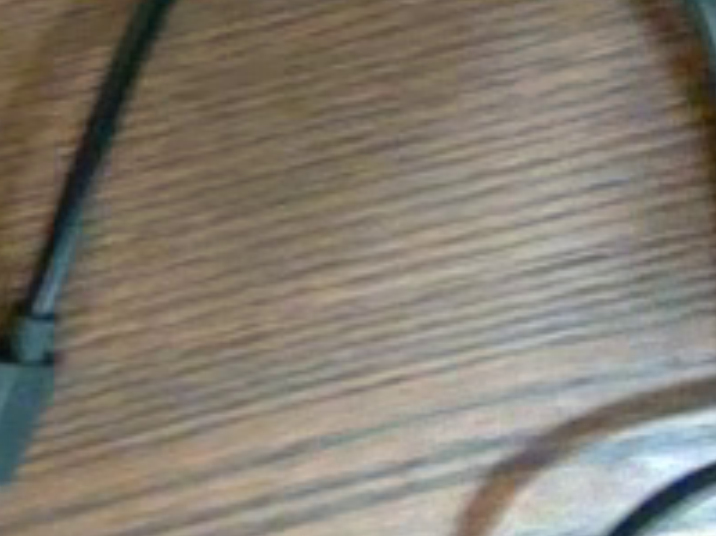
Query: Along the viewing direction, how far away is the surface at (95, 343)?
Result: 5 inches
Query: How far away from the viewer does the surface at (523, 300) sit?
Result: 6 inches
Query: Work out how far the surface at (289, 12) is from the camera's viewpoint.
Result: 5 inches
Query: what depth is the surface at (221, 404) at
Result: 5 inches
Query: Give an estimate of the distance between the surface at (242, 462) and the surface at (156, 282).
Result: 1 inch
